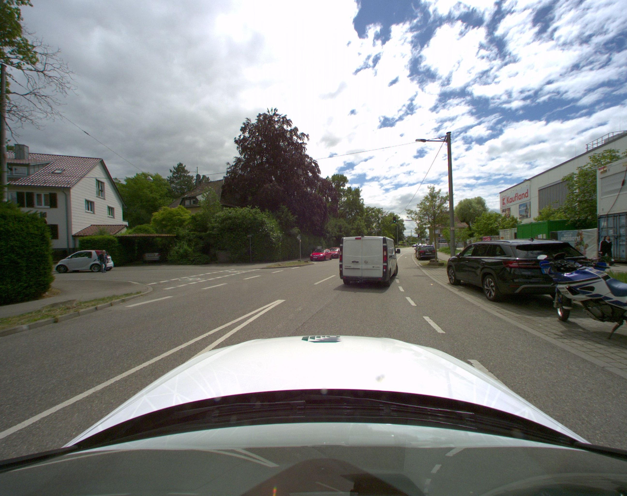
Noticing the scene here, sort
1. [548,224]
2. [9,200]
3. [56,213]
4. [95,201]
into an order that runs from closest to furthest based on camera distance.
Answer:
[9,200], [548,224], [56,213], [95,201]

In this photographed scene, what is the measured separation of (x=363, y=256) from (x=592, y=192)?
1939cm

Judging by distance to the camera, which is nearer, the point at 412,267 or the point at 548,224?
the point at 412,267

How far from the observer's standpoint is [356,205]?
5497cm

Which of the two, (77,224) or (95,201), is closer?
(77,224)

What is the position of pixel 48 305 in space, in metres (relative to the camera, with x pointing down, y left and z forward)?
(1.84, 8.52, 7.40)

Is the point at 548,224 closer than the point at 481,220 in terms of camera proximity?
Yes

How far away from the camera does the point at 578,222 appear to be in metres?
17.7

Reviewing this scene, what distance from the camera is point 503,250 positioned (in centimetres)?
602

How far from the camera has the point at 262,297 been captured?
24.0 ft

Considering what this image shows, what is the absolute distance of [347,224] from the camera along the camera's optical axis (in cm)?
4649

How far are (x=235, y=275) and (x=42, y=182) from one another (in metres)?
22.6

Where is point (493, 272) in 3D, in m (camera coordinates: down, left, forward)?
(0.67, -4.60, 6.15)

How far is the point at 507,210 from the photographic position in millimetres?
45448

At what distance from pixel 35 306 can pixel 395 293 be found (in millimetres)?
11359

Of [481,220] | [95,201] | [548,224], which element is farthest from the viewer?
[481,220]

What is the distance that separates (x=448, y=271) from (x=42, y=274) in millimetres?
14976

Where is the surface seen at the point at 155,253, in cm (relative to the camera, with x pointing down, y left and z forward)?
(67, 1518, 2199)

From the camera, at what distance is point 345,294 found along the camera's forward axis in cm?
753

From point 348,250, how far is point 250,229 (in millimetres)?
17004

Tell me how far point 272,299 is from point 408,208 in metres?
14.6

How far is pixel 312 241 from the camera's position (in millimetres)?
34522

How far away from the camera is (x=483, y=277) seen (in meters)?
6.80
